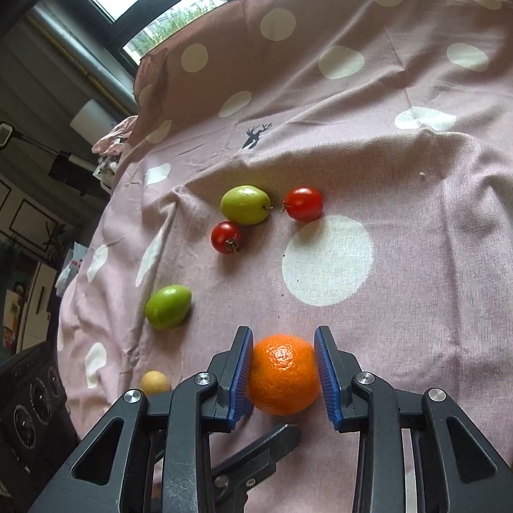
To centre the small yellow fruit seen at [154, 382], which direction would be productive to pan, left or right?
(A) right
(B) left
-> B
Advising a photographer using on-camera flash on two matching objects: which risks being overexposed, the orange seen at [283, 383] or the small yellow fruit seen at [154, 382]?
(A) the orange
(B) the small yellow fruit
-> A
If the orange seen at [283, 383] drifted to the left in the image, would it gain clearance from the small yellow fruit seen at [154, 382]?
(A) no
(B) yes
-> A
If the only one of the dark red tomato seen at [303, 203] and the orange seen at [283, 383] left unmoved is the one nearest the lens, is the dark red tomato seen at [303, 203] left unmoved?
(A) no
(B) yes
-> A
